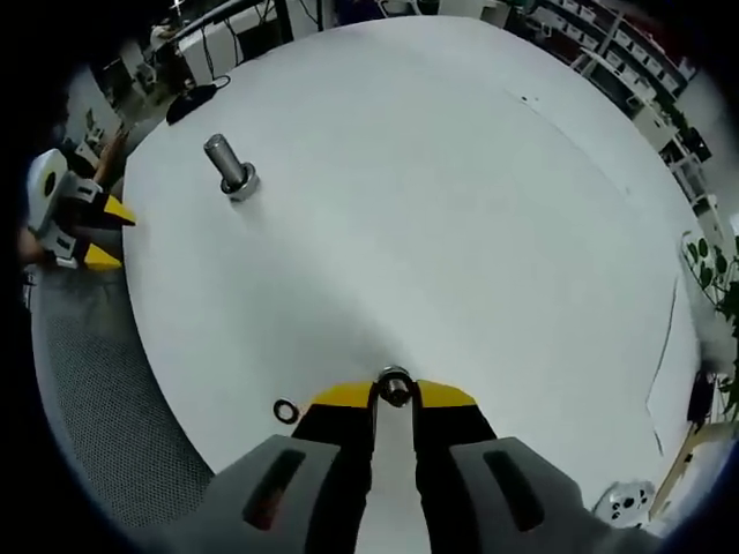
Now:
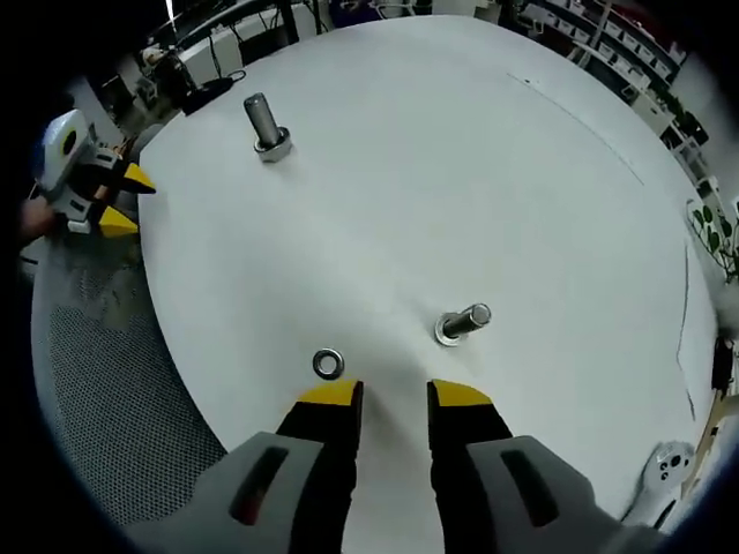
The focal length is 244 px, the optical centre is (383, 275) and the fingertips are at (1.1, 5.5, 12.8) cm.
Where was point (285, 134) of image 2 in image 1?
[250, 171]
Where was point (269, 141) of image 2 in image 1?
[235, 180]
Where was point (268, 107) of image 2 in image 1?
[230, 148]
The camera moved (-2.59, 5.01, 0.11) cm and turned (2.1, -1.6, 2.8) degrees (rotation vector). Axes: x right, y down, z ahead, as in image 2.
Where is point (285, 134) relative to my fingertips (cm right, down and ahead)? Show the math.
Match in image 1: (250, 171)
Lens distortion: too large to triangulate
Depth by eye ~ 18.3 cm
Right of the camera ~ -8.9 cm
Down from the camera ~ -12.9 cm
Offset = (right, down, depth) - fingertips = (-8.9, -12.9, 18.3) - (1.1, 5.5, 12.8) = (-10.0, -18.4, 5.5) cm
Between the fingers? no
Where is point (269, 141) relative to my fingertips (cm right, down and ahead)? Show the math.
Match in image 1: (235, 180)
Lens distortion: too large to triangulate
Depth by eye ~ 17.7 cm
Right of the camera ~ -10.2 cm
Down from the camera ~ -12.0 cm
Offset = (right, down, depth) - fingertips = (-10.2, -12.0, 17.7) - (1.1, 5.5, 12.8) = (-11.3, -17.5, 4.9) cm
Between the fingers? no
